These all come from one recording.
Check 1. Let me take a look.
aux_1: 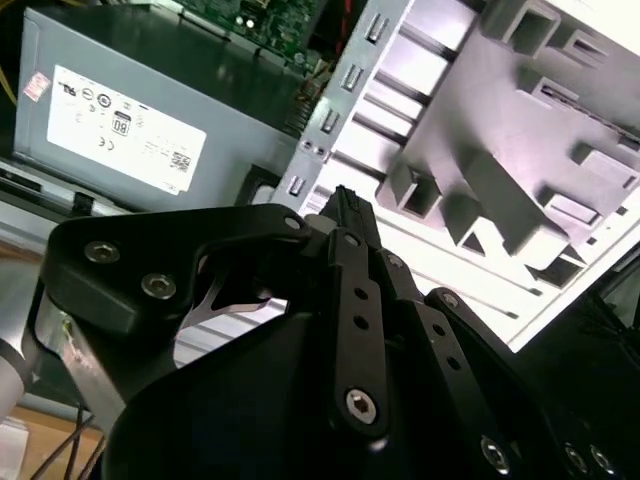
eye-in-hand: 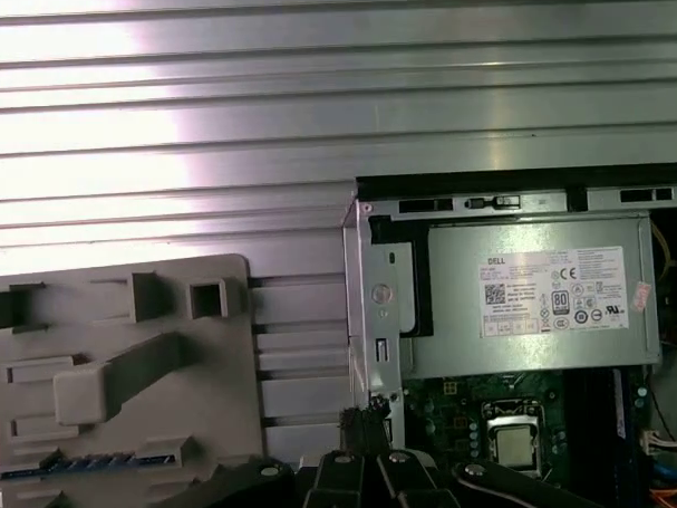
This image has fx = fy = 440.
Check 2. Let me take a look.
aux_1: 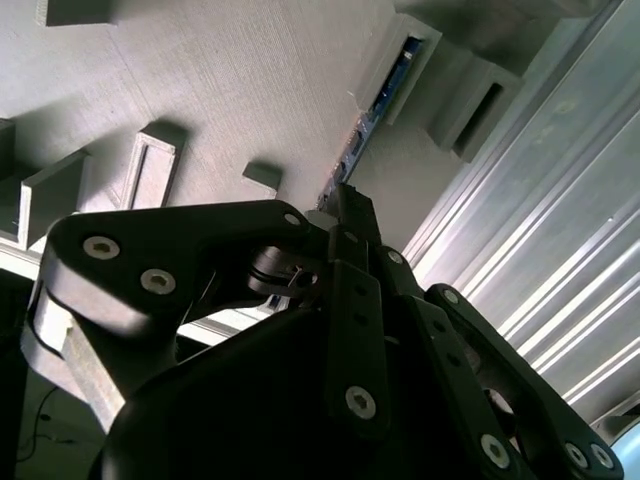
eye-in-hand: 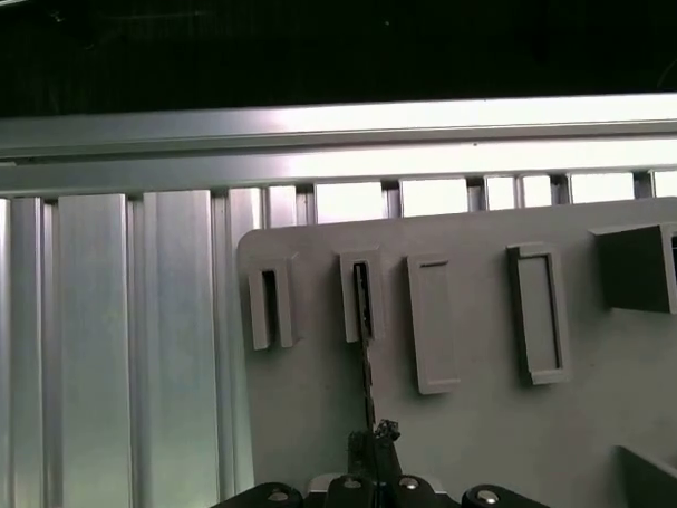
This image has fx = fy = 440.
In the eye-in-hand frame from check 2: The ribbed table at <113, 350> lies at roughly 20 centimetres from the camera.
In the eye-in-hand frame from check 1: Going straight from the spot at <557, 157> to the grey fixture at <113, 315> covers 41 centimetres.
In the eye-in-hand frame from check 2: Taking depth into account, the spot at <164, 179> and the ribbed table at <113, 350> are 8 centimetres apart.
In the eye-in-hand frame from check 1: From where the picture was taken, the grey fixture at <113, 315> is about 36 centimetres away.
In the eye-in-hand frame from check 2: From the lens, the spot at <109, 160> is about 20 centimetres away.
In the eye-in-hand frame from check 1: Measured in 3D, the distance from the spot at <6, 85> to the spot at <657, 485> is 63 centimetres.
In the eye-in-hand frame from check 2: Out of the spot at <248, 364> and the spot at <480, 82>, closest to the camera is the spot at <248, 364>.
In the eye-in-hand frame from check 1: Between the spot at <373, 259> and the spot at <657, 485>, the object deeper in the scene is the spot at <657, 485>.
